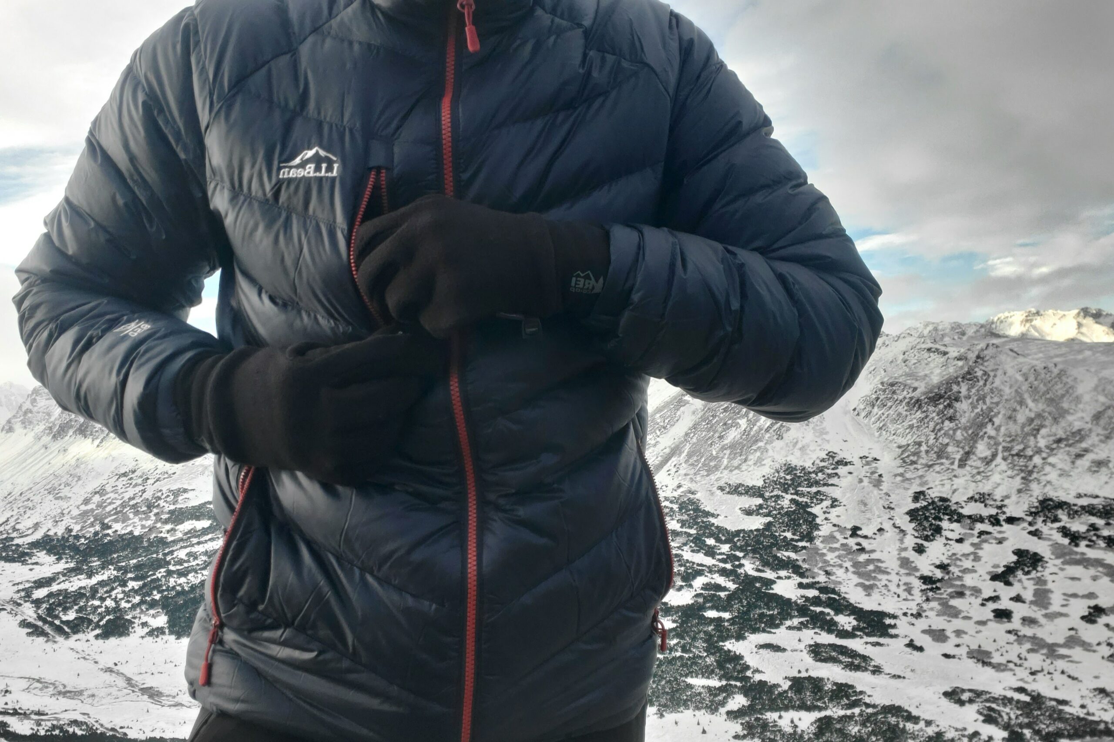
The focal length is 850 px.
the jacket sleeve @ (128, 255) camera range - 36 in.
range the red zipper @ (217, 565) to the jacket sleeve @ (128, 255) - 14 in.
lens-to-red zipper @ (217, 565) distance - 32 in.
the point at (157, 111) range from camera - 34 in.
depth diff the point at (691, 179) - the point at (398, 638) - 6 in.
the black fleece glove @ (309, 402) depth value - 30 in.
the point at (617, 541) depth estimate - 33 in.
d(the point at (617, 541), the black fleece glove @ (309, 402)) - 13 in.
